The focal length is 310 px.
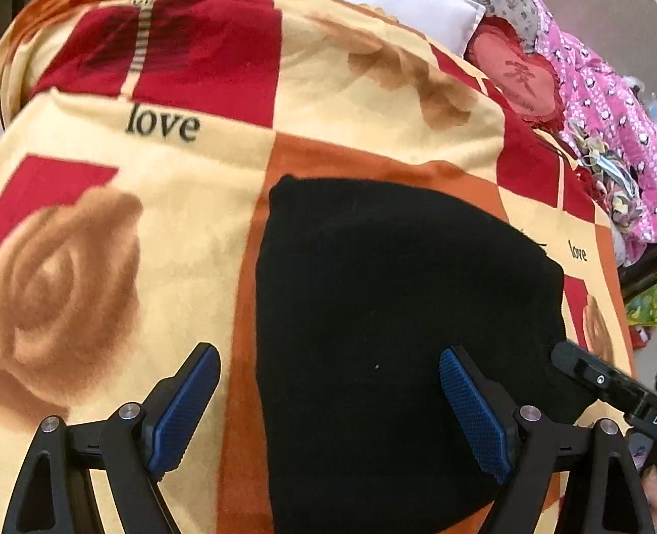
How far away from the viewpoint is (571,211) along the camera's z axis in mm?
348

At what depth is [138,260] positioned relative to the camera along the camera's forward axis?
0.135 meters

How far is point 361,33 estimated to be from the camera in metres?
0.228

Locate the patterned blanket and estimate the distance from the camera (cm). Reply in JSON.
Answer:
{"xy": [132, 253], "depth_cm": 13.5}

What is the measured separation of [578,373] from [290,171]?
22.5 centimetres

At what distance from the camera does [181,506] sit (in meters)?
0.090

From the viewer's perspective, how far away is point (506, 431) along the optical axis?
62 mm

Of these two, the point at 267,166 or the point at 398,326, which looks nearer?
the point at 398,326

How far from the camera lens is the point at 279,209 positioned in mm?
146

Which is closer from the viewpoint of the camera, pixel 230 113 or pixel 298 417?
pixel 298 417

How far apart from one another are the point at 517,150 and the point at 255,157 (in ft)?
0.982

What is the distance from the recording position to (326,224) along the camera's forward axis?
0.452 ft

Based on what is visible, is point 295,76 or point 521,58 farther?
point 521,58

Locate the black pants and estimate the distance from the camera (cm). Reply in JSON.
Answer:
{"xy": [404, 343], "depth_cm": 12.1}

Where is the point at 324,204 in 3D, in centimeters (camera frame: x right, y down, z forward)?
(-0.2, -2.9, 14.4)

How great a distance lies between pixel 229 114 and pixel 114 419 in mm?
210

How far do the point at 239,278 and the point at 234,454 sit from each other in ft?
0.279

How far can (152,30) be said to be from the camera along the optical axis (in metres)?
0.180

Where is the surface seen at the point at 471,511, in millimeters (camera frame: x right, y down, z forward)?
(62, 106, 93)
